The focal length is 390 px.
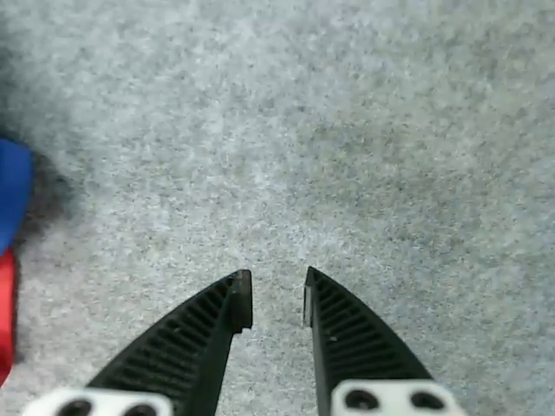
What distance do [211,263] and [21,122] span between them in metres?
0.09

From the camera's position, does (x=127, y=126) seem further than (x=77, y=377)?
No

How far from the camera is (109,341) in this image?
0.576 ft

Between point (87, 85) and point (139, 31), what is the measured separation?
0.085 ft

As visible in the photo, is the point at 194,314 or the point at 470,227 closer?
the point at 194,314

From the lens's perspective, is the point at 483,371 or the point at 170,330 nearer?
the point at 170,330

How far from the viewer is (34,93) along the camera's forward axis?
13.5 cm

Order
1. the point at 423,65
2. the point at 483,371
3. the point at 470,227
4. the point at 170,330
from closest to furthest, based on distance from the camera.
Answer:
the point at 170,330, the point at 423,65, the point at 470,227, the point at 483,371

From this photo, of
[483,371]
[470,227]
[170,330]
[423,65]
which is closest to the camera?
[170,330]

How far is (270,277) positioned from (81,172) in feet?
0.27

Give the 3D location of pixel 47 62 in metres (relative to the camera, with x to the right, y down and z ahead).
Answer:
(-0.073, -0.047, 0.132)

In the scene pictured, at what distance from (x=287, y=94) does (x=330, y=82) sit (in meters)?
0.01

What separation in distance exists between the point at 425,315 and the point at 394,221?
48mm

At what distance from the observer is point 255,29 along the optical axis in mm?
127

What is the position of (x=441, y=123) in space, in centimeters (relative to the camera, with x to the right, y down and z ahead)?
(6.1, -2.8, 13.9)

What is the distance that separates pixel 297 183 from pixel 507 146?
76 millimetres

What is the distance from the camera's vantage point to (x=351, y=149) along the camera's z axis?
0.14 meters

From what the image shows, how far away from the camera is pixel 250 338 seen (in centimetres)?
17.5

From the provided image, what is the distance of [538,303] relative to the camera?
168 millimetres

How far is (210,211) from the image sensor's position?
0.498ft

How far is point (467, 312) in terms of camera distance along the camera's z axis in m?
0.17

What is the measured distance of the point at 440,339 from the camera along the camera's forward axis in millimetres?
175

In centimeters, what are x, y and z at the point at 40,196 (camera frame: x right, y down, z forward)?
(-8.6, -0.3, 15.0)
